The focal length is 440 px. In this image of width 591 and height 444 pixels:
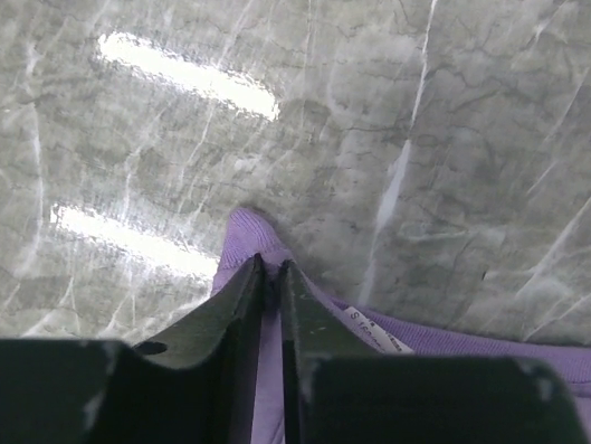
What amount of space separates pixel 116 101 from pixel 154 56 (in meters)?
0.020

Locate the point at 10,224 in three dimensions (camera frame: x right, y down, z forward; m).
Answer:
(-0.106, 0.001, 0.160)

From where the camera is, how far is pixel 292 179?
152 mm

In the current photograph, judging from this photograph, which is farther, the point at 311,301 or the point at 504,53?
the point at 504,53

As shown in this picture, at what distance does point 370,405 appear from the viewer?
0.031 metres

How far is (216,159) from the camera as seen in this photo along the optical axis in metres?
0.151

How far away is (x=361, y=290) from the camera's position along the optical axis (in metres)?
0.160

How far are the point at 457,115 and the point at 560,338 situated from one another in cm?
9.1

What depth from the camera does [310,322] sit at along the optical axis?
0.302 ft

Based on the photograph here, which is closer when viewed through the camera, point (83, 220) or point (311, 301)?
point (311, 301)

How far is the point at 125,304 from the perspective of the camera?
16.6cm

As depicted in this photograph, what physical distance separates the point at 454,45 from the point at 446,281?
80mm

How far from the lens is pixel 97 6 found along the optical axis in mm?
141

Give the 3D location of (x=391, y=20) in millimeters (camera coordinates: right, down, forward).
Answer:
(31, -64, 139)

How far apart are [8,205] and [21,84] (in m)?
0.044

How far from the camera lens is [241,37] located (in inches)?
5.58

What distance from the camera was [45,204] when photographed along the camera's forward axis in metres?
0.158

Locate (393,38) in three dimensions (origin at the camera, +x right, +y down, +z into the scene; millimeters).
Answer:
(32, -59, 140)

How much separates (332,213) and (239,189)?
1.32 inches

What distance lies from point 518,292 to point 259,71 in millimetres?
120
